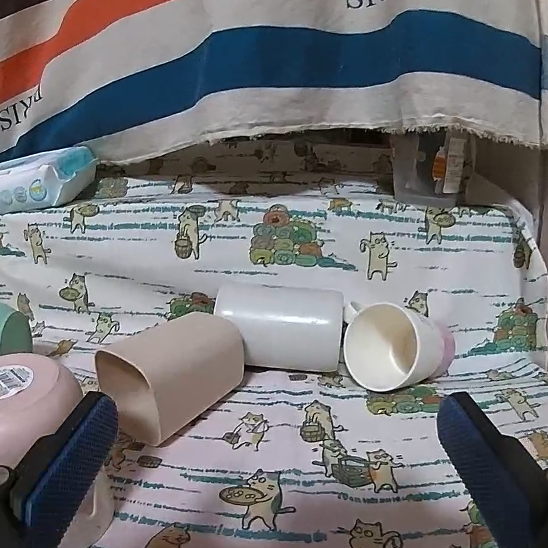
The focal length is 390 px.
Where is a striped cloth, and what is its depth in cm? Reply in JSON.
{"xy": [148, 8], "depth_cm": 34.2}
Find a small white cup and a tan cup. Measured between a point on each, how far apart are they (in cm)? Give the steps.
Small white cup: at (290, 328), depth ≈ 32.6 cm
Tan cup: at (165, 373), depth ≈ 24.1 cm
Gap across the image ≈ 8.7 cm
Depth gap = 32.6 - 24.1 = 8.5 cm
Straight-line distance = sqrt(gap across the image^2 + depth gap^2) = sqrt(8.7^2 + 8.5^2) = 12.2 cm
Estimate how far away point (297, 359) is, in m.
0.334
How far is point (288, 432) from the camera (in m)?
0.269
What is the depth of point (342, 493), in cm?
21.0
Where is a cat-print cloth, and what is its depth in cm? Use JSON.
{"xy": [308, 528], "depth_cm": 18.3}
